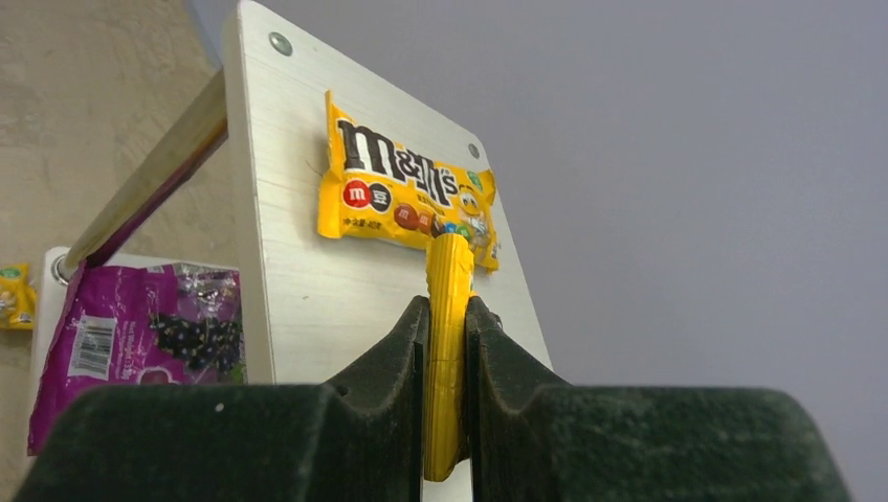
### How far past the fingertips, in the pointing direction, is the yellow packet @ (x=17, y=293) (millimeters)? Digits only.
115

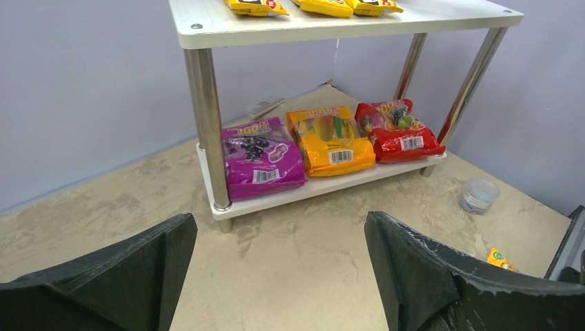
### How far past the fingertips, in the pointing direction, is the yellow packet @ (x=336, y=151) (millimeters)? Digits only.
293

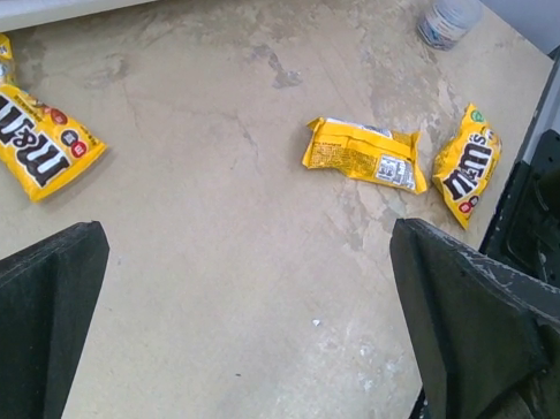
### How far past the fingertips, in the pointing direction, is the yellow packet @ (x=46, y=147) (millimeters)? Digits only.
149

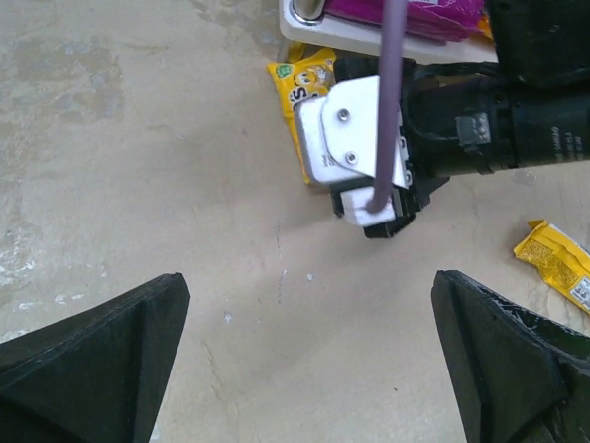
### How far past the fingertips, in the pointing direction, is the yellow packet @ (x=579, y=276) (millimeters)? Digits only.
147

